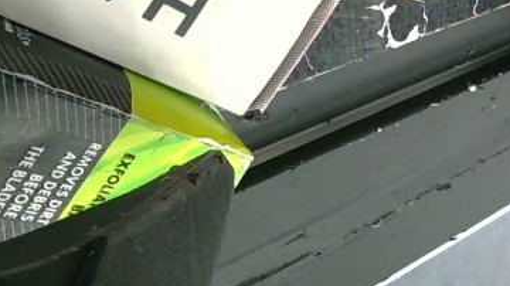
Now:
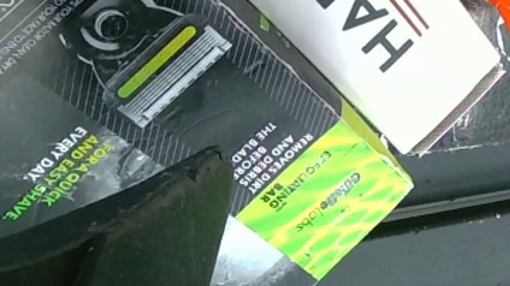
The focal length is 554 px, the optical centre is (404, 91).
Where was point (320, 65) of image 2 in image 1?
[92, 49]
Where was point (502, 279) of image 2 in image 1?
[397, 185]
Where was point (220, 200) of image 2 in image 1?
on the gripper
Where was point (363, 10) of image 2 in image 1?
out of view
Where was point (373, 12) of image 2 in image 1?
out of view
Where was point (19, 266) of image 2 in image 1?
on the gripper
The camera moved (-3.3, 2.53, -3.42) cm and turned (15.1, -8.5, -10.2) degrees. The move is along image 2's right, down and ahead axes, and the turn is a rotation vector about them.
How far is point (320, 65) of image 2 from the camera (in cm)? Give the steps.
Same point in image 1: (92, 49)
Lens distortion: small
With the camera's turn undone = (92, 49) rotated by (-15.1, 8.5, 10.2) degrees = (191, 149)
Disparity in x = 191 - 320 = -129 px
Pixels from centre = 191 - 404 = -213 px
Depth = (focal length * move right - pixels from centre * move ahead) / disparity = (554 * (-3.3) - (-213) * (-3.42)) / (-129) = (-1828.2 - 728.46) / (-129) = -2556.66 / (-129) = 19.8 cm
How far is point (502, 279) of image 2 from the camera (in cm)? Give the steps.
Same point in image 1: (397, 185)
Lens distortion: small
With the camera's turn undone = (397, 185) rotated by (-15.1, 8.5, 10.2) degrees = (451, 352)
Disparity in y = 352 - 279 = 73 px
Pixels from centre = 352 - 91 = 261 px
Depth = (focal length * move down - pixels from centre * move ahead) / disparity = (554 * 2.53 - 261 * (-3.42)) / 73 = (1401.62 - (-892.62)) / 73 = 2294.24 / 73 = 31.4 cm
